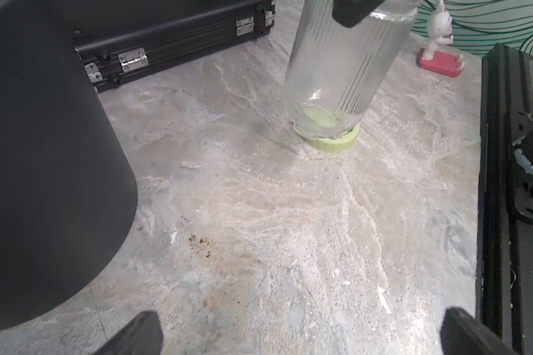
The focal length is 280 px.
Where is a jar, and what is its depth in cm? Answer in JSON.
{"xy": [341, 60], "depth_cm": 20.5}
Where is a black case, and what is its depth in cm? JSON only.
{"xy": [147, 12], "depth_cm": 38.2}
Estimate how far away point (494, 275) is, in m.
0.290
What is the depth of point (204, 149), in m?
0.337
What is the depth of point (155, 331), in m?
0.090
